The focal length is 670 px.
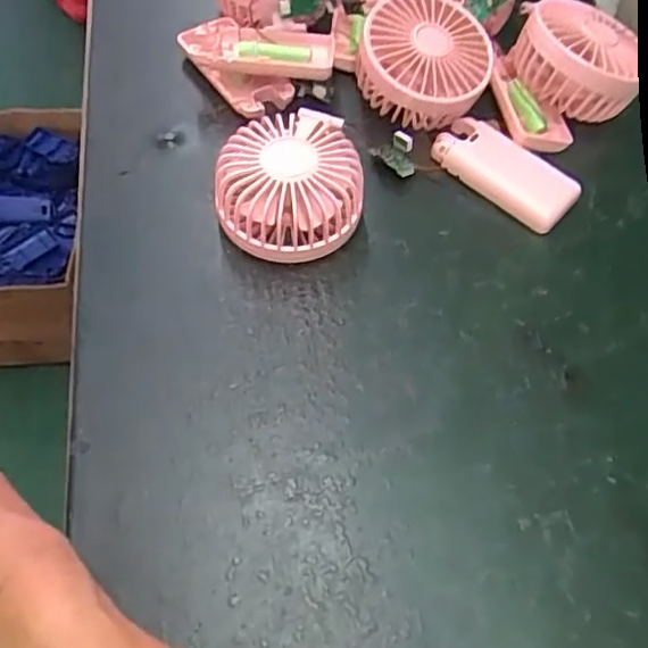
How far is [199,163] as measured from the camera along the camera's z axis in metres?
0.436

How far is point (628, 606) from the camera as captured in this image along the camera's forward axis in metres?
0.312

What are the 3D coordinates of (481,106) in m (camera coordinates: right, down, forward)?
(0.105, -0.145, 0.446)

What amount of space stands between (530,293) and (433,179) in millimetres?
103

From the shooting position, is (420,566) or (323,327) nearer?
(420,566)

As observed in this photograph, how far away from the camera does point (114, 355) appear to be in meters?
0.364

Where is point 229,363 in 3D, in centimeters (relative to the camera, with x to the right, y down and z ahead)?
(-5.2, 2.2, 36.7)

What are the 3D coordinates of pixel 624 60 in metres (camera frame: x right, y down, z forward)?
(0.196, -0.171, 0.434)

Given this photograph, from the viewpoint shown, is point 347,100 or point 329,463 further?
point 347,100

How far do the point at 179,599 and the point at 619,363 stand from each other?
266 mm

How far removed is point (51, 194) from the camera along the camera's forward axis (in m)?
1.050

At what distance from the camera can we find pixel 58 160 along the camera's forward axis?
1.105 meters

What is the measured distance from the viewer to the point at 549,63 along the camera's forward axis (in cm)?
43.6

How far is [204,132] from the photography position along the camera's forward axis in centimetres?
45.4

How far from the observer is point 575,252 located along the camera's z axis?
419mm

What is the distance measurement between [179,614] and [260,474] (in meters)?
0.074

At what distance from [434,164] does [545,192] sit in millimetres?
74

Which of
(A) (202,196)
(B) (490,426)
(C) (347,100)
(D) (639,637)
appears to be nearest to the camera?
(D) (639,637)

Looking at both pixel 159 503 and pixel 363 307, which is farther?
pixel 363 307

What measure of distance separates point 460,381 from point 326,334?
0.258 feet

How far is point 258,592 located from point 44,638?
0.107 metres

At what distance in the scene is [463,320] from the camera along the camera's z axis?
38.6 cm

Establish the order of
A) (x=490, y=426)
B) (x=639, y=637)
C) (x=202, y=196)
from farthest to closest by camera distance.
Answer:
(x=202, y=196) > (x=490, y=426) > (x=639, y=637)
